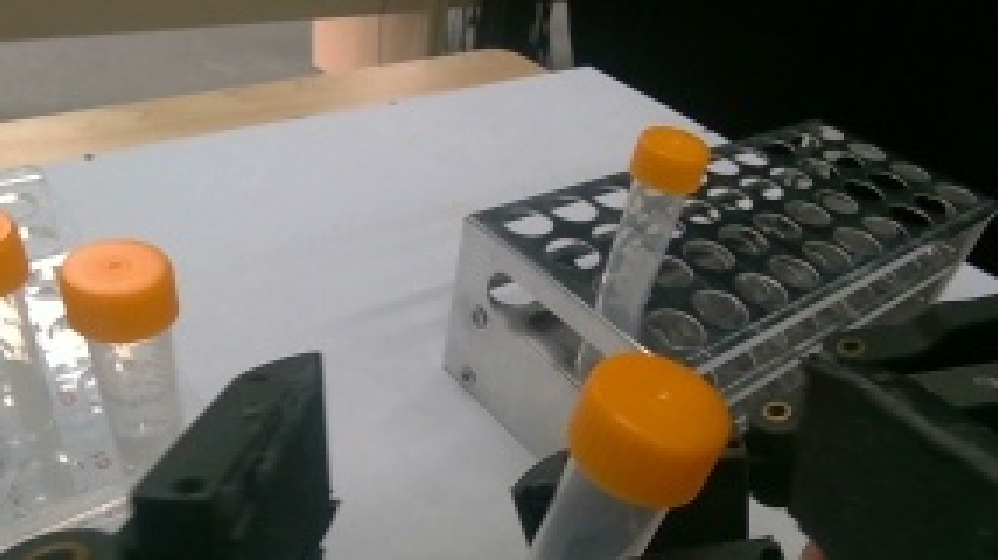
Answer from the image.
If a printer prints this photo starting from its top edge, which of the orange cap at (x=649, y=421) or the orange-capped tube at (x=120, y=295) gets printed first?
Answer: The orange-capped tube
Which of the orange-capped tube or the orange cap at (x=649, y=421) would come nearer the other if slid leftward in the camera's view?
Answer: The orange cap
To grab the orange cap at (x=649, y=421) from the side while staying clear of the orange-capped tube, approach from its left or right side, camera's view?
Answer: Right
